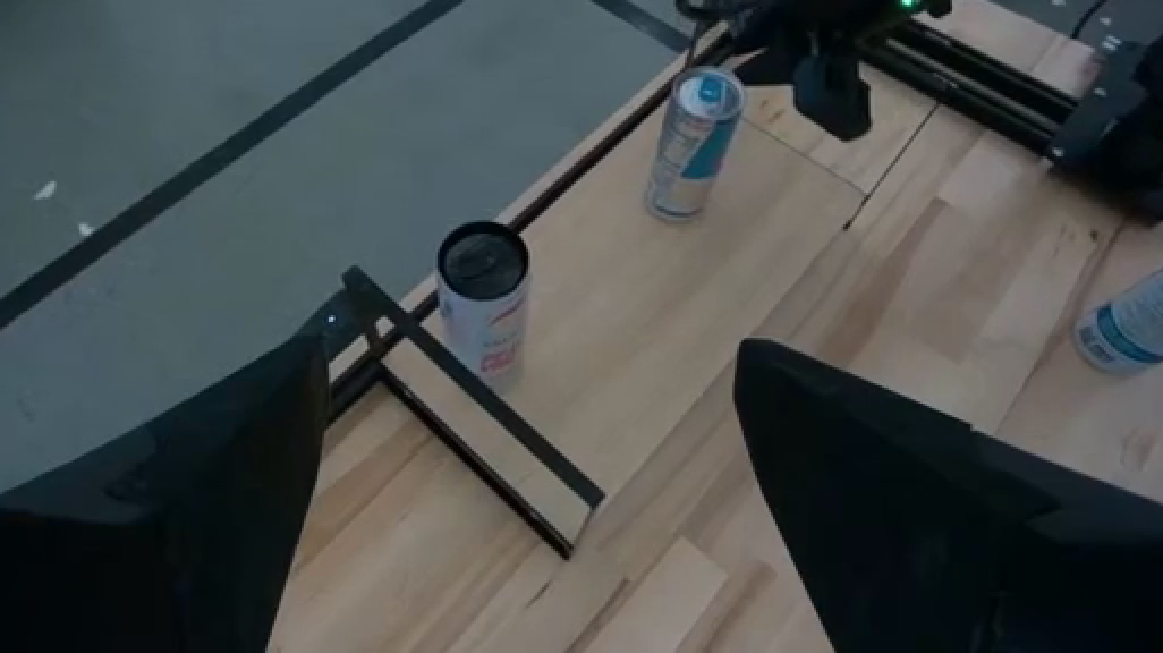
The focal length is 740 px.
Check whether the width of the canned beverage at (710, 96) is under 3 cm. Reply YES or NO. NO.
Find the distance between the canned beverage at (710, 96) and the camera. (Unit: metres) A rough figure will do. About 0.53 m.
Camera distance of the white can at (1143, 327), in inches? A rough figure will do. About 22 in.
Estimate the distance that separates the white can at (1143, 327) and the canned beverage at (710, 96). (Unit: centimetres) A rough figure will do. About 38 cm.
